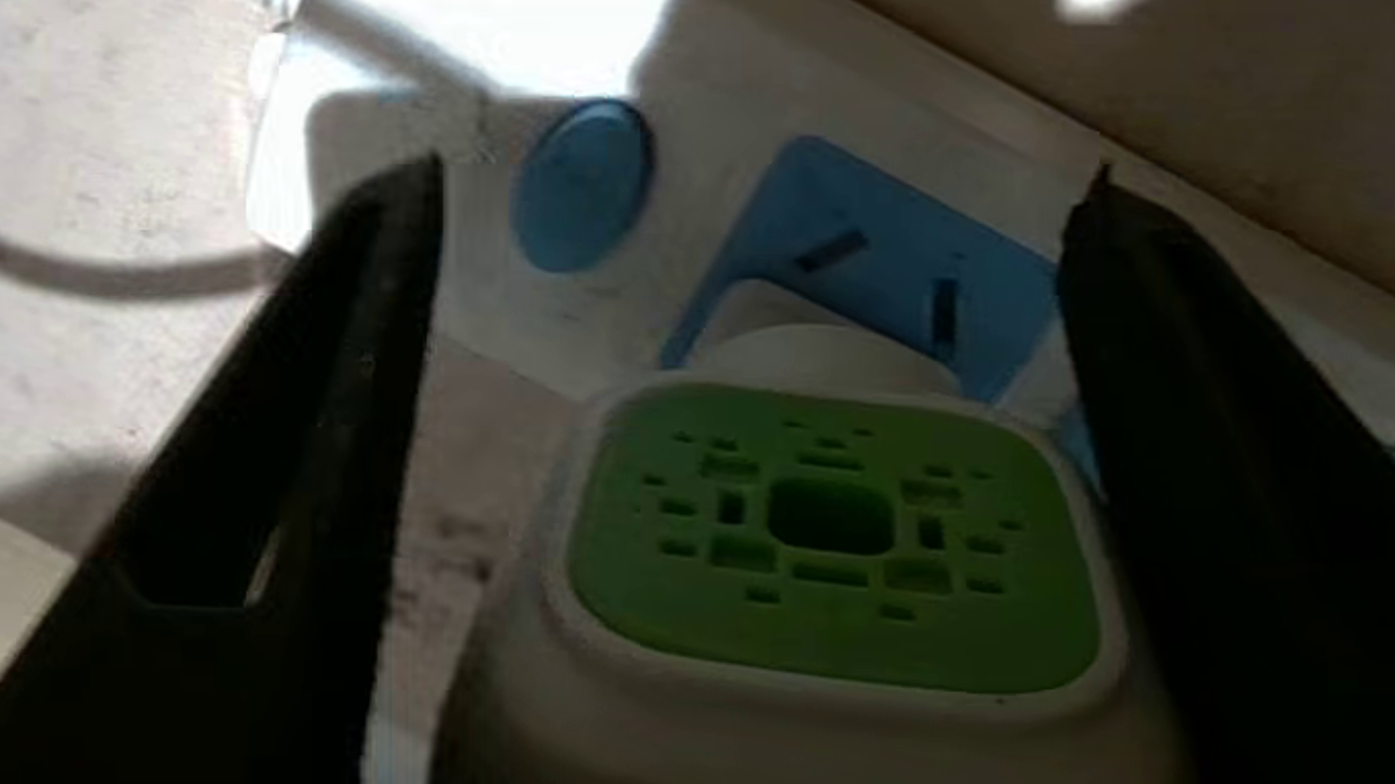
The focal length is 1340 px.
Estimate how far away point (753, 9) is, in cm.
13.6
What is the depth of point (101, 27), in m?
0.16
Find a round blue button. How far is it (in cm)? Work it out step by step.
Position in the image: (581, 187)
Edges: (539, 142), (627, 231)
Size in the image = √((627 - 539)² + (231 - 142)²) = 125 px
True size ≈ 1.4 cm
Depth = focal length · true size / size in the image = 1340 · 1.4 / 125 = 15.0 cm
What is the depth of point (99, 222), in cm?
17.1
